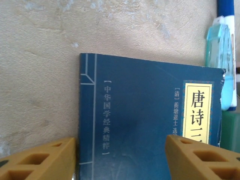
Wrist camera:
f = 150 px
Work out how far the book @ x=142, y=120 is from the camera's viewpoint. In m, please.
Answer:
0.10 meters
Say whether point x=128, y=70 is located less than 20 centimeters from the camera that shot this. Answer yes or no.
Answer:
yes
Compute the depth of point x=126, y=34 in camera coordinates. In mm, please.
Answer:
110 millimeters
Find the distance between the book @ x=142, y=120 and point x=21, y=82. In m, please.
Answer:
0.08 meters
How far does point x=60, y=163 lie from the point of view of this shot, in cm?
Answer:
7 centimeters
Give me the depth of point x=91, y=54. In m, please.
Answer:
0.09 meters
